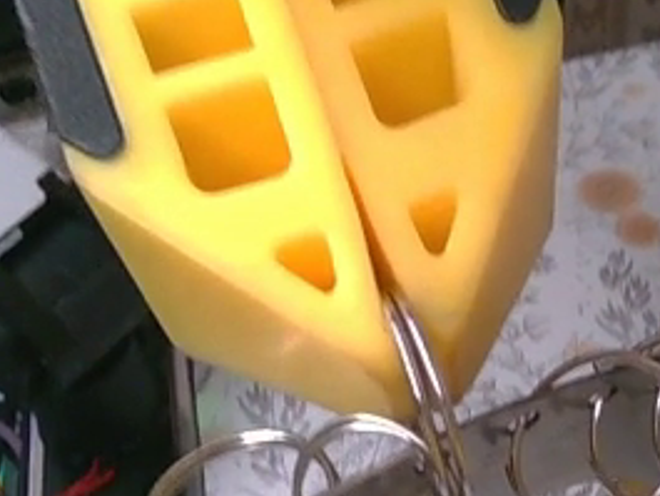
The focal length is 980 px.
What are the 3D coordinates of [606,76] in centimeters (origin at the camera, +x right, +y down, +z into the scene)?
(19.6, -12.0, 69.9)

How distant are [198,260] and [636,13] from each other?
766 millimetres

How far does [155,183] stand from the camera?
0.095 meters

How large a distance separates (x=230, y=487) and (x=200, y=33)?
1.356 ft

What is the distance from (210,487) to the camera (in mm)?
490

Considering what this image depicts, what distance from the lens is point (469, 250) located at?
0.303ft

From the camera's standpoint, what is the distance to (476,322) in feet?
0.317

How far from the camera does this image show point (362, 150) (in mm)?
95

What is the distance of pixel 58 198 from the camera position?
1.435 feet

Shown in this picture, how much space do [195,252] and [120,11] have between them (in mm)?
25

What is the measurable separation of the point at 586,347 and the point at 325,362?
451 mm

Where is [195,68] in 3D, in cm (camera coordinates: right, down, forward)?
(-1.3, -1.7, 9.8)

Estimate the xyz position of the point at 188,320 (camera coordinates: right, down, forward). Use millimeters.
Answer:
(-15, 8, 106)

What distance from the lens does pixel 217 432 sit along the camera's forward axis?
51.8 centimetres

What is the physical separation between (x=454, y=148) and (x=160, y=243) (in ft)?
0.097

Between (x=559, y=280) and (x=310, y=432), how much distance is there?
172 millimetres

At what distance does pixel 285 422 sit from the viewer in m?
0.515

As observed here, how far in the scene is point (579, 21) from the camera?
2.577 feet
